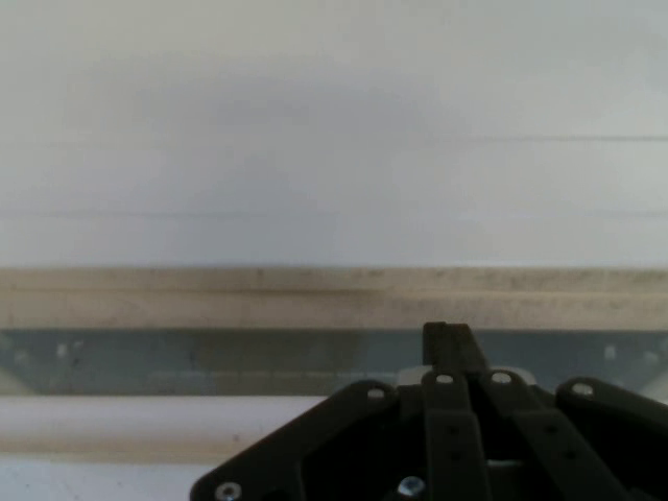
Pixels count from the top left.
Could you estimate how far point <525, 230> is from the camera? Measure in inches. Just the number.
9
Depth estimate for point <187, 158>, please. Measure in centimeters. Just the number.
24
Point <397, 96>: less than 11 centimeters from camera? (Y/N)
N
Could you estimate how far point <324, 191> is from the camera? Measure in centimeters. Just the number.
23
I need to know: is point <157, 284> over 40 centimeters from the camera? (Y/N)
N
